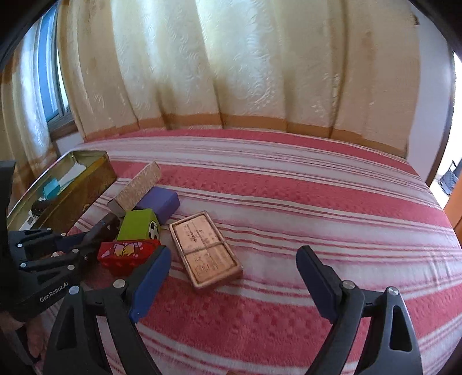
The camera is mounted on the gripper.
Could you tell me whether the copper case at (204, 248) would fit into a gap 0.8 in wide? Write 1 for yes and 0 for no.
0

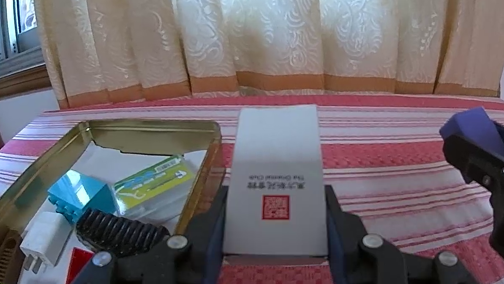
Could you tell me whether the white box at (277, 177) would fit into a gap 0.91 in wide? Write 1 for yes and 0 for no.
0

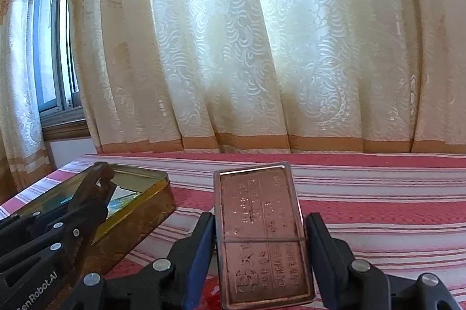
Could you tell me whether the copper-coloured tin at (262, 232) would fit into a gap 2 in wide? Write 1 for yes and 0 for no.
1

